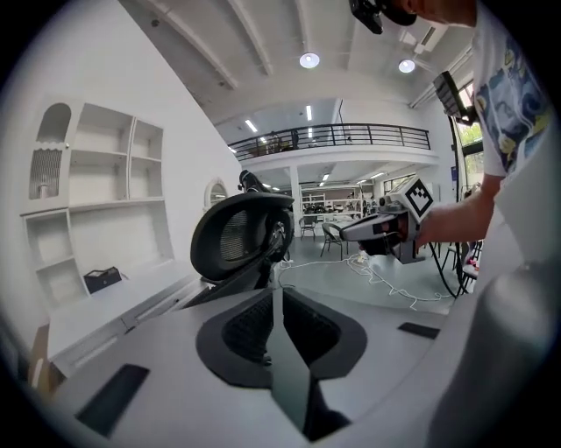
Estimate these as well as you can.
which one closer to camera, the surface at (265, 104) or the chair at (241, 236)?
The chair at (241, 236)

